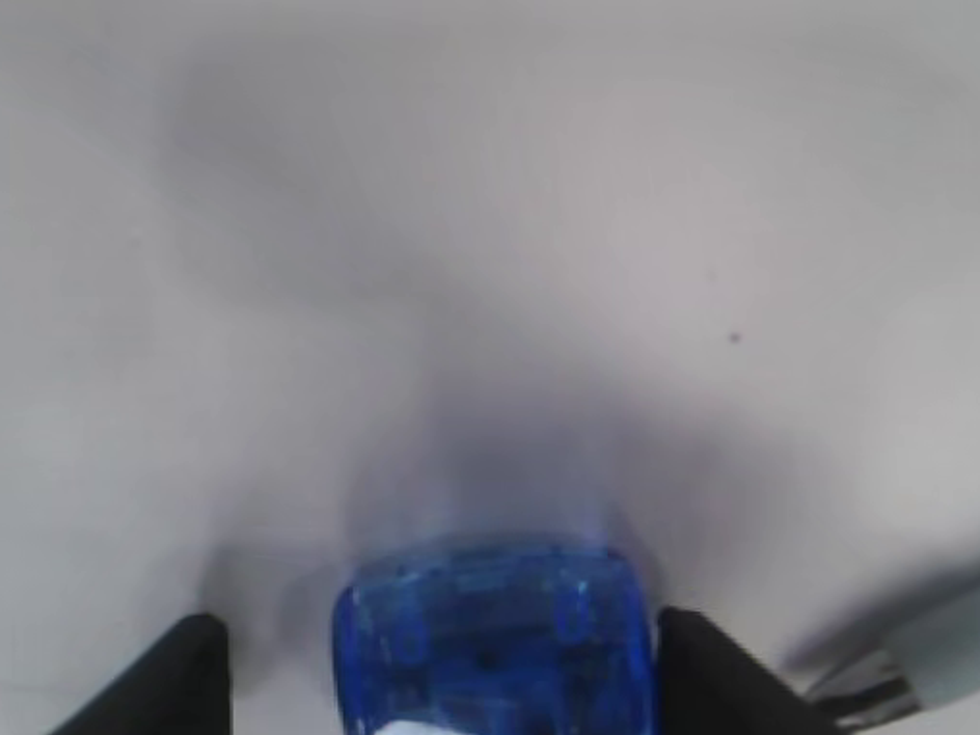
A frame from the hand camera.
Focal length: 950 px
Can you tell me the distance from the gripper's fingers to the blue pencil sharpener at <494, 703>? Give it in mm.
about 16 mm
